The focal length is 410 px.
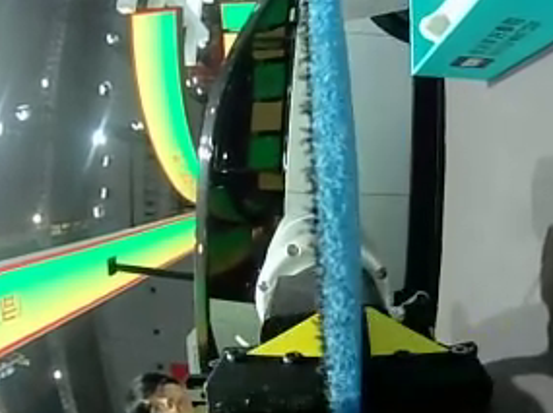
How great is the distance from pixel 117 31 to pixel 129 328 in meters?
5.18

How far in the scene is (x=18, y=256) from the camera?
5067 mm

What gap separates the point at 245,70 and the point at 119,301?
5607 millimetres

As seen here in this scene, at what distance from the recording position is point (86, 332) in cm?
638.0

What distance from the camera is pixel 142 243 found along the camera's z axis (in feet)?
23.44

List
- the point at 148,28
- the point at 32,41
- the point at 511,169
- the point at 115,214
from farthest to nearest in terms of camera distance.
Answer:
the point at 115,214 > the point at 148,28 > the point at 32,41 > the point at 511,169

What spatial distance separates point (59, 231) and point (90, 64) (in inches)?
105.84

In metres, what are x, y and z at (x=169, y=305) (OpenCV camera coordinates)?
(-1.894, 1.732, 6.910)

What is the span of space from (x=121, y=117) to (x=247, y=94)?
4933mm

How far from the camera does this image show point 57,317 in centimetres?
552.3

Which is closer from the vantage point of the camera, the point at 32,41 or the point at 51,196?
the point at 32,41

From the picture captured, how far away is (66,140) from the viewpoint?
5.86 meters

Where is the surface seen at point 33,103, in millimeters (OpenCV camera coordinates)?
(-3602, -1352, 5125)

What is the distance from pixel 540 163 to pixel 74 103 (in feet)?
21.98

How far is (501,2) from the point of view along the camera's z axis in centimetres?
31.3

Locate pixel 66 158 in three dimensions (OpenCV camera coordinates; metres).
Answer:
(-3.351, -0.669, 5.901)

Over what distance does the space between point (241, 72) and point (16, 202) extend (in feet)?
14.18

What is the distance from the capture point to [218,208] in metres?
2.72

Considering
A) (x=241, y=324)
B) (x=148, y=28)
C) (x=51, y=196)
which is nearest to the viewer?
(x=241, y=324)

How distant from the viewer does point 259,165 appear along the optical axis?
278.6 cm

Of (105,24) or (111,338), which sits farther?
(111,338)

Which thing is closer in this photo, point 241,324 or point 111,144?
point 241,324

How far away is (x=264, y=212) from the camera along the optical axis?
2.84 m
